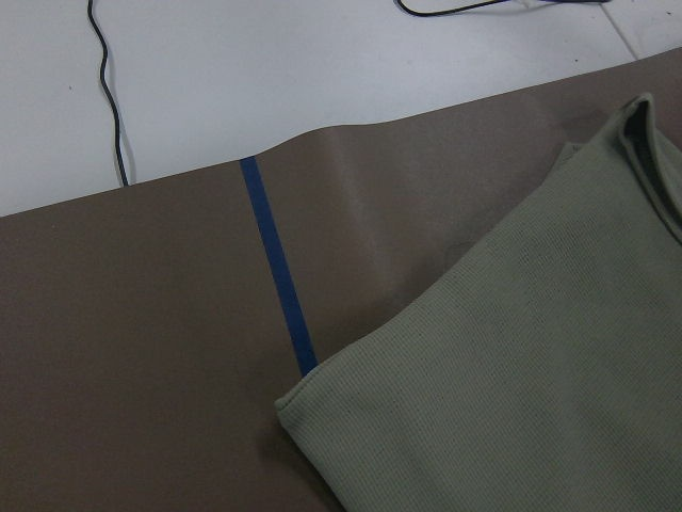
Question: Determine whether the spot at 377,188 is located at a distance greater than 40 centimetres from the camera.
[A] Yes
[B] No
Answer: B

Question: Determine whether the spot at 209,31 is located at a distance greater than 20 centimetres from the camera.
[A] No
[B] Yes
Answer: B

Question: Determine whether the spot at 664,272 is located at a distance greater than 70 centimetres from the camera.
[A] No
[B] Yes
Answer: A

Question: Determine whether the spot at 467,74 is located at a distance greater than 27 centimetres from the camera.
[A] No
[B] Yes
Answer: B

